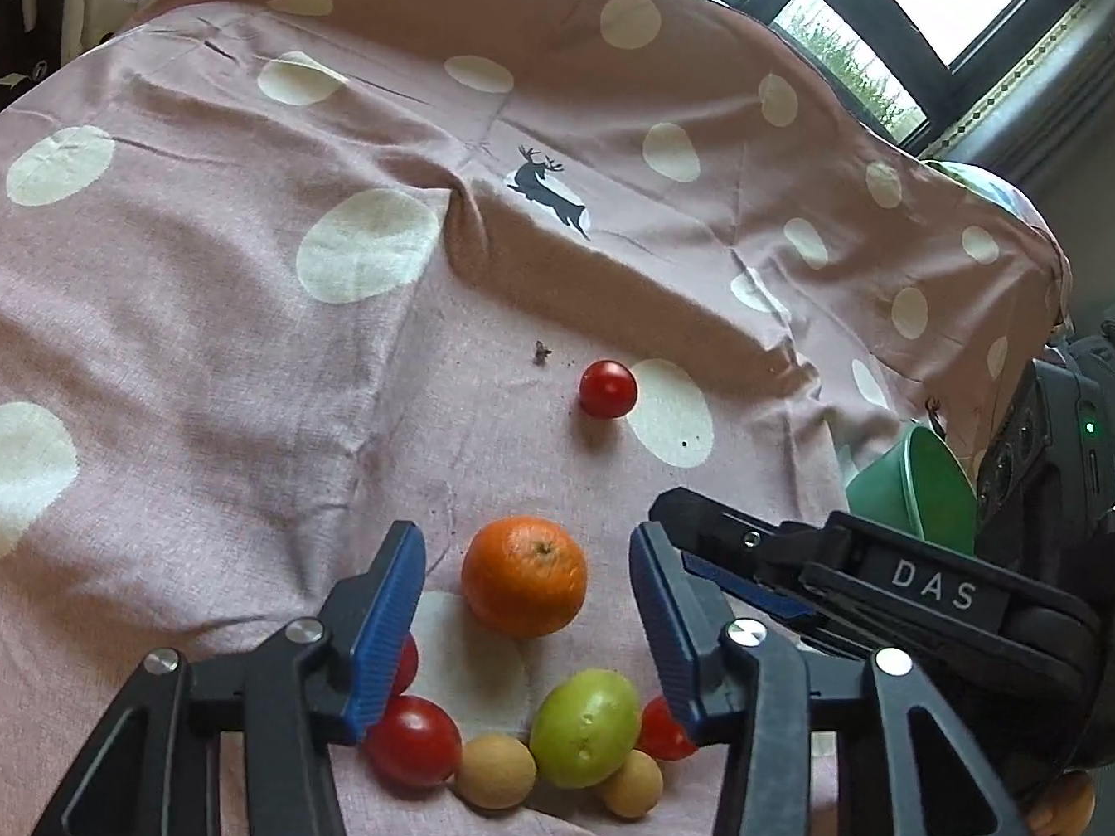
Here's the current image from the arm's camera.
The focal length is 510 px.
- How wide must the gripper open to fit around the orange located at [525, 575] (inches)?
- 1.6 in
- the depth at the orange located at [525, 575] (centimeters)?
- 14.7 cm
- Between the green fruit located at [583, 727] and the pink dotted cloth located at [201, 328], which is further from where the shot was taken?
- The pink dotted cloth
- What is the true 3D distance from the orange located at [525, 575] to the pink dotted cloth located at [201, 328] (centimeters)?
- 15.5 cm
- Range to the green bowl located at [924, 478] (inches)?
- 12.5 in
